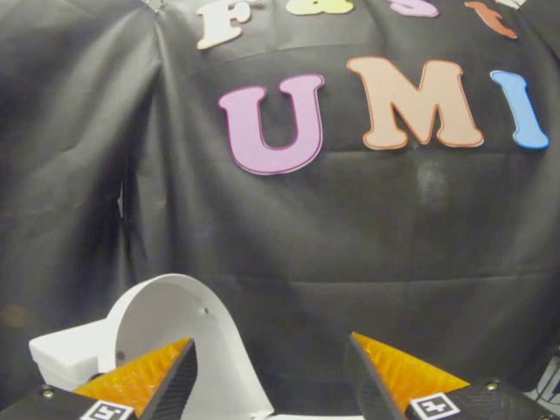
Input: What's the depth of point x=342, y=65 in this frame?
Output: 68.9 centimetres
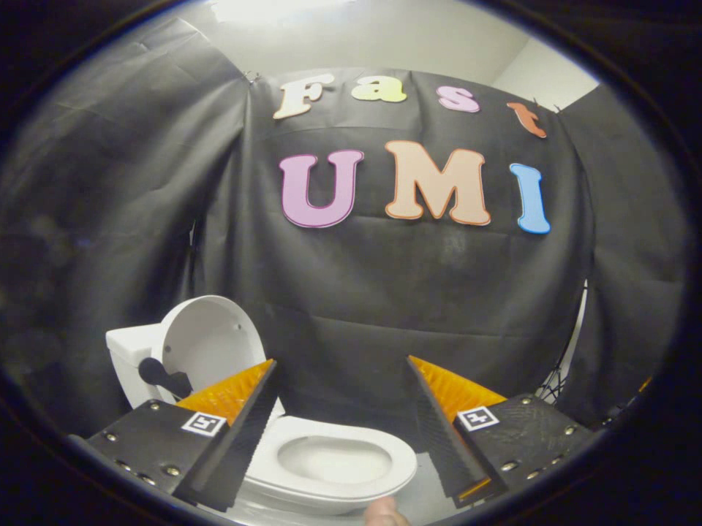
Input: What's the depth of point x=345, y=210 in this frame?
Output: 72.2 centimetres
